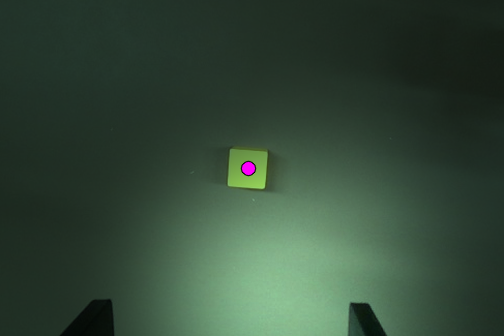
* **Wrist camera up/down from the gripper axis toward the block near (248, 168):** up
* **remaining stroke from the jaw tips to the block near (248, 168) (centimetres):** 36.5
